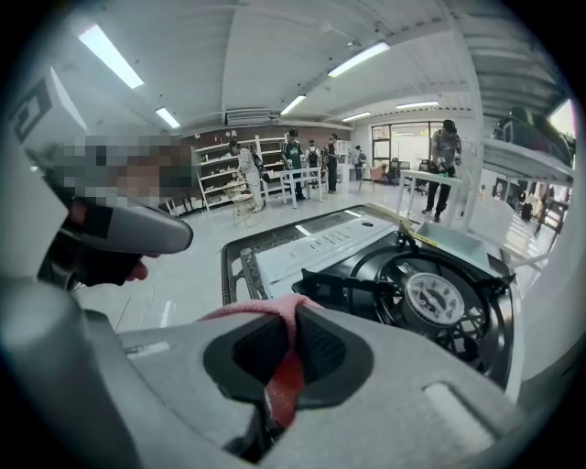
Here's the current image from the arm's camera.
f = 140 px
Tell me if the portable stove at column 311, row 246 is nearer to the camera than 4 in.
Nope.
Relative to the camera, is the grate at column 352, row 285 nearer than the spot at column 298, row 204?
Yep.
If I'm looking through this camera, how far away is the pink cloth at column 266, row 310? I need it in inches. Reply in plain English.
In this image, the depth of the pink cloth at column 266, row 310 is roughly 3.5 in.
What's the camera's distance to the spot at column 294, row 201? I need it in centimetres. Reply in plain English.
The estimated depth of the spot at column 294, row 201 from the camera is 287.2 cm.
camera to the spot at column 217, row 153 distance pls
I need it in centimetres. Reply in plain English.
The spot at column 217, row 153 lies at roughly 348.4 cm from the camera.
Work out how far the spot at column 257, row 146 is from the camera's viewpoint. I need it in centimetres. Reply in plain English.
Along the camera's viewing axis, the spot at column 257, row 146 is 383.8 cm out.
